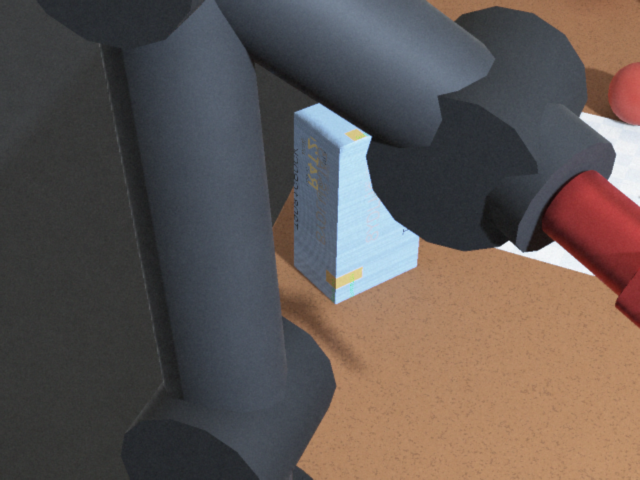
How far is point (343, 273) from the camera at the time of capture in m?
1.074

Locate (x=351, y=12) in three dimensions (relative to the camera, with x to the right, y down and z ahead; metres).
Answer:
(0.016, -0.114, 0.614)

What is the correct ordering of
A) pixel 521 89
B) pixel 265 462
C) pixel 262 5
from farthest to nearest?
pixel 265 462 > pixel 521 89 > pixel 262 5

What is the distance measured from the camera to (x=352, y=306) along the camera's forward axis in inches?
42.89

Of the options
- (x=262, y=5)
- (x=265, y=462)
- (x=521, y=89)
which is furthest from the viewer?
(x=265, y=462)

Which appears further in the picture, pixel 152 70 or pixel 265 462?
pixel 265 462

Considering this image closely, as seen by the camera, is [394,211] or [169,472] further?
[169,472]

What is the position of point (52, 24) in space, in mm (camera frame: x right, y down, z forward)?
(-647, -522, 2979)

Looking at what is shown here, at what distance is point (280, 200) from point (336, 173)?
4.710ft

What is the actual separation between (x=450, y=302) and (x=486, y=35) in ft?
1.400

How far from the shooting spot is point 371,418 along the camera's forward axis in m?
0.985

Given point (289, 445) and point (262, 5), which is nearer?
point (262, 5)

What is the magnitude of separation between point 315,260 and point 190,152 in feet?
1.540

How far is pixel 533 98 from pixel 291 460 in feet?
0.889

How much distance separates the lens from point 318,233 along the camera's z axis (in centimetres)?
106.8

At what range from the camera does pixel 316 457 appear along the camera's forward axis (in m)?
0.952

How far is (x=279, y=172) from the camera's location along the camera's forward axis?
8.240ft

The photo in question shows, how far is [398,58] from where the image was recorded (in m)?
0.635

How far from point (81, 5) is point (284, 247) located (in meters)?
0.597

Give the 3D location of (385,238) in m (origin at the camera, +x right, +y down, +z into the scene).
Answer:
(0.058, -0.001, 1.083)

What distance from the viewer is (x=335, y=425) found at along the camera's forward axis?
97.8 cm

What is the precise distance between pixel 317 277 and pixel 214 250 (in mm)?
436

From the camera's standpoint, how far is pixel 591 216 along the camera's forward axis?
2.156 ft
